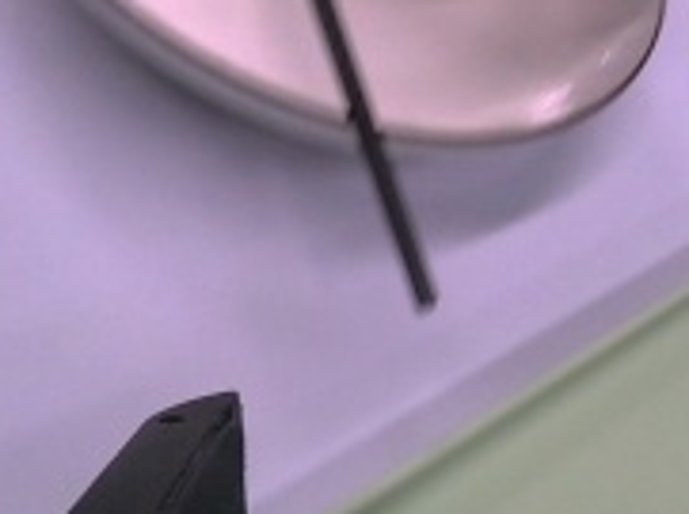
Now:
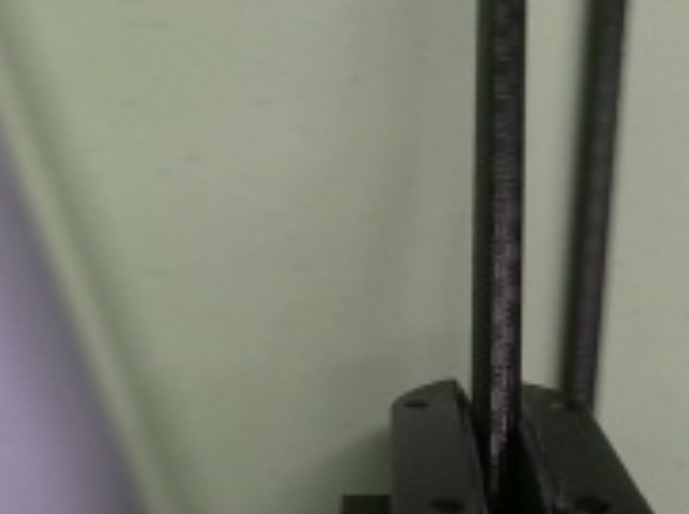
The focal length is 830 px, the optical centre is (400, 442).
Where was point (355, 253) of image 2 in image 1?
out of view
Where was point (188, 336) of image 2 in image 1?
out of view
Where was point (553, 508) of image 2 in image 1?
on the gripper
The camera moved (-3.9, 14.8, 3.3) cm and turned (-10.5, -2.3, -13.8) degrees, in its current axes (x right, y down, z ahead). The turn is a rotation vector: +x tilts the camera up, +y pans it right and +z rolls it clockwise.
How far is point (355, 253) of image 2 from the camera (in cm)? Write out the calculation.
Match in image 1: out of view, so can't triangulate
Estimated depth ≈ 10.9 cm
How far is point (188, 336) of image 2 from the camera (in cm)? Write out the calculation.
Match in image 1: out of view, so can't triangulate
Estimated depth ≈ 9.9 cm
